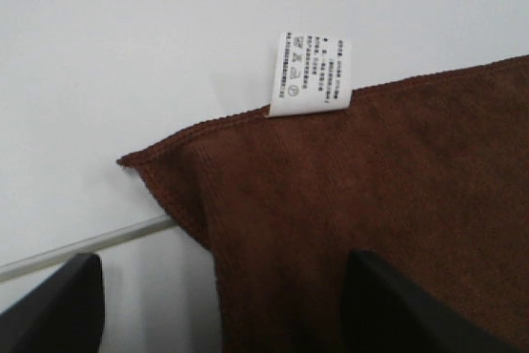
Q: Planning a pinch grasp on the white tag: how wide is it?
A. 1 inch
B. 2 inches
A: A
